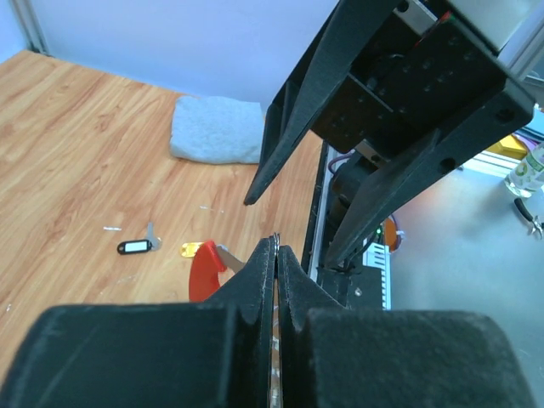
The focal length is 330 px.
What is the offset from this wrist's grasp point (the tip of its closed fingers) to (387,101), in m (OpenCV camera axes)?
(0.060, -0.076, 0.030)

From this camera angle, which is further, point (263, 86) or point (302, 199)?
point (263, 86)

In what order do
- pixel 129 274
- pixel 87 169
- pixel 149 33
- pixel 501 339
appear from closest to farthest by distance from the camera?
pixel 501 339 → pixel 129 274 → pixel 87 169 → pixel 149 33

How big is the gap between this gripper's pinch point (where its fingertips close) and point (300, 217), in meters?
0.437

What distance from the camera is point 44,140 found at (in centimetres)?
58.8

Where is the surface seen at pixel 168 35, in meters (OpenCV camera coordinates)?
(-0.234, -0.370, 0.710)

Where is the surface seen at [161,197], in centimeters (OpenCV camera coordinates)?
(-19.5, -1.6, 55.6)

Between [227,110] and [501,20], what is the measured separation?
59.9 cm

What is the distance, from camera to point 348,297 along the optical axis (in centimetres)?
49.9

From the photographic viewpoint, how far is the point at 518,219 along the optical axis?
682 millimetres

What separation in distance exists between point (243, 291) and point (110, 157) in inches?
23.25

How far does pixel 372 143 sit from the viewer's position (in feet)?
0.675

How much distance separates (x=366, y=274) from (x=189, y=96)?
0.509 meters

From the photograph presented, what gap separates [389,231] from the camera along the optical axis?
1.948 feet

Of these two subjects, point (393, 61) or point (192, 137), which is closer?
point (393, 61)

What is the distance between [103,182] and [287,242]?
325 millimetres

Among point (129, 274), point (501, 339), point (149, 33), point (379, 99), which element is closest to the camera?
point (501, 339)

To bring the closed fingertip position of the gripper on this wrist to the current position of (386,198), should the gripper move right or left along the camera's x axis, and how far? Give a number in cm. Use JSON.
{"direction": "right", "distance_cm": 5.7}

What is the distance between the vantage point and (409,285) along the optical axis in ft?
1.759

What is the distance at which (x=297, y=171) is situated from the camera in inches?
25.77

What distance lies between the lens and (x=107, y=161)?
0.585 metres

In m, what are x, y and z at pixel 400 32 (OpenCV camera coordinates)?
(0.059, -0.083, 0.156)

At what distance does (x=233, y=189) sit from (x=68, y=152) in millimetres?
298

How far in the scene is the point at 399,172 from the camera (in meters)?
0.176

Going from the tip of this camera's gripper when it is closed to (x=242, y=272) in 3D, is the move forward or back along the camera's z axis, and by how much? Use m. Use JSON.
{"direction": "back", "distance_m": 0.046}

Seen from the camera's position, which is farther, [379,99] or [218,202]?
[218,202]

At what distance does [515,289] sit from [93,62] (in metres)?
1.015
